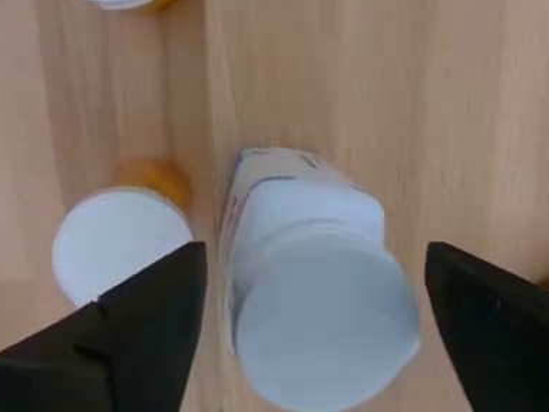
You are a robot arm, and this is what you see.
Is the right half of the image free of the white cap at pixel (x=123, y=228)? yes
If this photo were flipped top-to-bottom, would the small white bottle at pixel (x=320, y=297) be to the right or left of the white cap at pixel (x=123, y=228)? right
